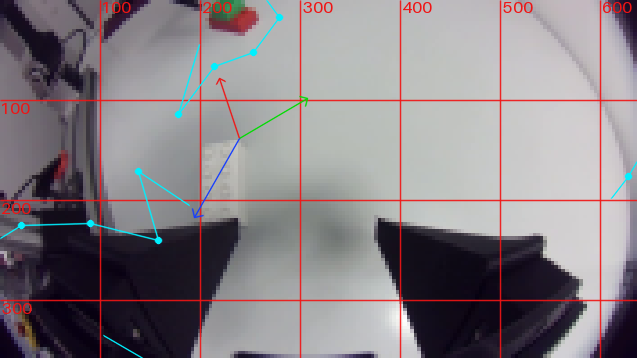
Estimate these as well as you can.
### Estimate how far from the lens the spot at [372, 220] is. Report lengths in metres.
0.156 m

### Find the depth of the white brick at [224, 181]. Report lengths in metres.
0.156 m

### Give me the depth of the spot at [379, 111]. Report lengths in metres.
0.182 m

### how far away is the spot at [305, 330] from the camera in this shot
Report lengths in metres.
0.135 m

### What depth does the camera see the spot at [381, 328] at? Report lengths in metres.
0.130 m

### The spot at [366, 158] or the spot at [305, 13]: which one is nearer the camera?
The spot at [366, 158]

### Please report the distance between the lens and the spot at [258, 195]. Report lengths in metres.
0.170 m

